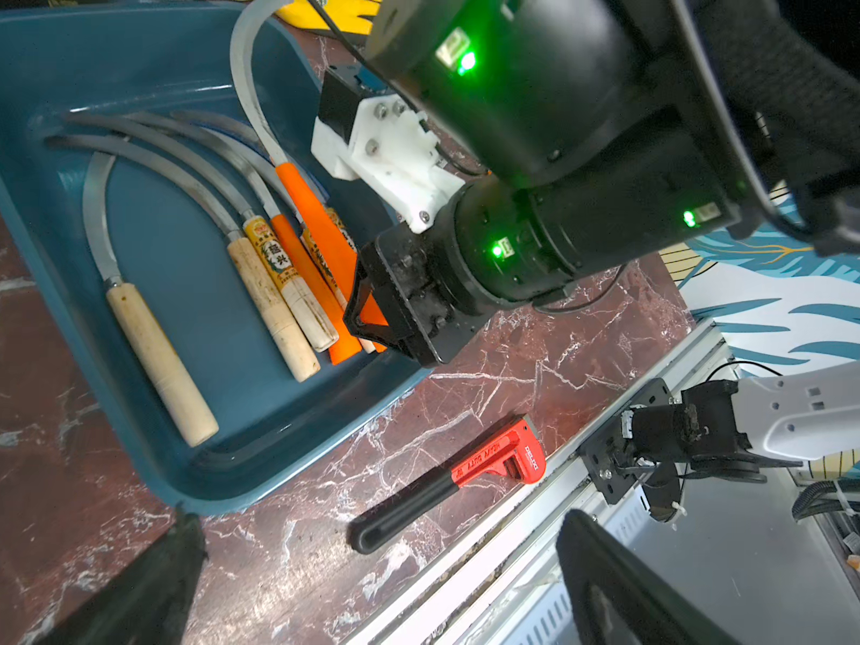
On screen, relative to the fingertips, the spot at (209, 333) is higher.
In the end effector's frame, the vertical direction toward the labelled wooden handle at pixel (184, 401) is down.
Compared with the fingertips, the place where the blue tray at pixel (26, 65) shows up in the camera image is higher.
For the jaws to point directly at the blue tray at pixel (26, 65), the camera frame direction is up.
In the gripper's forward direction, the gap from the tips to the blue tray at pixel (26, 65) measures 9.9 inches.
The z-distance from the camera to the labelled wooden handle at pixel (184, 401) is 10.4 inches.
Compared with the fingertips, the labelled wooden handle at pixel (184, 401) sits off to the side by 5.7 inches left.
